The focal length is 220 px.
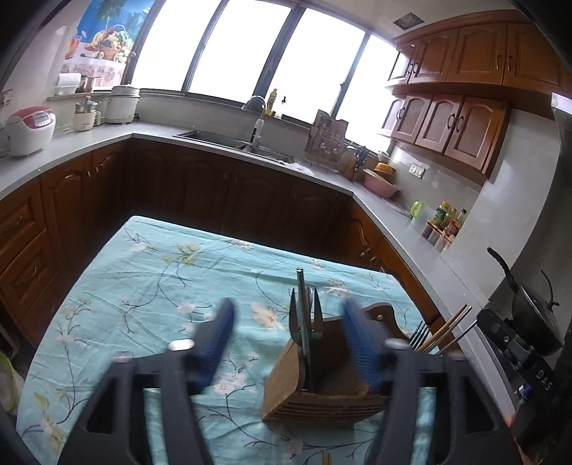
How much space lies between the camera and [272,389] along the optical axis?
0.22 meters

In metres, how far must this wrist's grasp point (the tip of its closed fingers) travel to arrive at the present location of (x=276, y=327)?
0.24

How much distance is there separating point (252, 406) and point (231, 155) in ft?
4.08

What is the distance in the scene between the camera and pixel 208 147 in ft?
3.79

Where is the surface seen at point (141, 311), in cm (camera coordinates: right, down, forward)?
(-21.7, 9.9, 27.2)

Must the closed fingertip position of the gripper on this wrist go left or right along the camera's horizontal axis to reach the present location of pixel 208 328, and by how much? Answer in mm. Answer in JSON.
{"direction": "left", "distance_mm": 34}

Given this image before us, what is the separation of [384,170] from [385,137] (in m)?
0.34

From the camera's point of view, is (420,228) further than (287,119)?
No

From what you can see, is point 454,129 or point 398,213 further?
point 398,213

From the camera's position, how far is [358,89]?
5.089 feet

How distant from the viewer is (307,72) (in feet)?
4.69

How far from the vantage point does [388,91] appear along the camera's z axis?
1505mm

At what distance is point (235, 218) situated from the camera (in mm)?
1416

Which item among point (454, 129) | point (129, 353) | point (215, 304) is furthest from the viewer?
point (454, 129)

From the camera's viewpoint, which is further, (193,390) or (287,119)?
(287,119)

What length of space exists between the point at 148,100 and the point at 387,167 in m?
2.26

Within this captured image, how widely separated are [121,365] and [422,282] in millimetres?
883

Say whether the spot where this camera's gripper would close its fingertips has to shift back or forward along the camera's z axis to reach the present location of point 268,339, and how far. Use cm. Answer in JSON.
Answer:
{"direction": "forward", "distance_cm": 19.1}

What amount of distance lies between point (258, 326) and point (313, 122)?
1637 millimetres

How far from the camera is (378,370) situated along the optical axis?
0.07 m

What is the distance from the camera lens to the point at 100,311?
234 millimetres

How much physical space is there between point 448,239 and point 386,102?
1432mm

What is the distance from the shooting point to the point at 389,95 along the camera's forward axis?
1566 millimetres

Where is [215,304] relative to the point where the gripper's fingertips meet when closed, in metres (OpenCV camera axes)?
(-0.117, 0.062, 0.214)

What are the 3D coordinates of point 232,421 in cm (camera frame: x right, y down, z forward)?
(-6.4, 20.9, 19.8)

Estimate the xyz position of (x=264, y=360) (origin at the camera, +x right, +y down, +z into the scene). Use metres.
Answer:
(-0.031, 0.165, 0.290)

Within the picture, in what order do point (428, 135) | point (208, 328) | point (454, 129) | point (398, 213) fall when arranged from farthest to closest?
point (398, 213) → point (428, 135) → point (454, 129) → point (208, 328)
